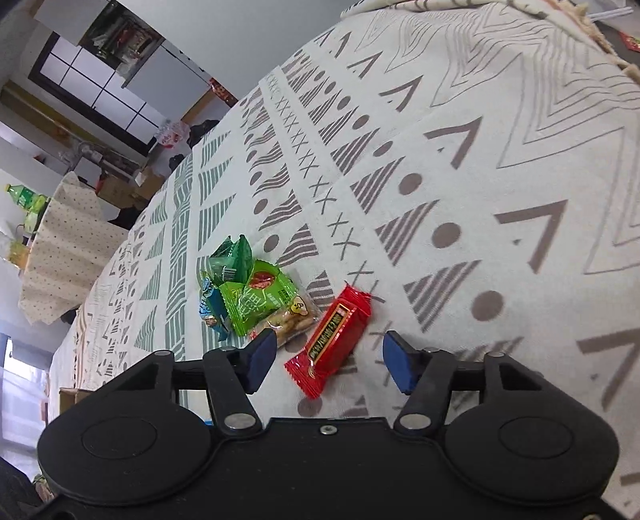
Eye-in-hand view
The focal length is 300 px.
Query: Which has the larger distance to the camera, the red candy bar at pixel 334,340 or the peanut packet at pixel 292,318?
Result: The peanut packet.
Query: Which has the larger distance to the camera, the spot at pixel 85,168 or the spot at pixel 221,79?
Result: The spot at pixel 85,168.
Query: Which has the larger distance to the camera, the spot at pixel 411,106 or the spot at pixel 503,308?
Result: The spot at pixel 411,106.
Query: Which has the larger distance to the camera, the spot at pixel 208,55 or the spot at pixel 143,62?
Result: The spot at pixel 143,62.
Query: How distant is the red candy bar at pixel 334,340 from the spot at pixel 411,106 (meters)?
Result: 0.183 m.
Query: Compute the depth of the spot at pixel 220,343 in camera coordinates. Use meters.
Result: 0.243 m.
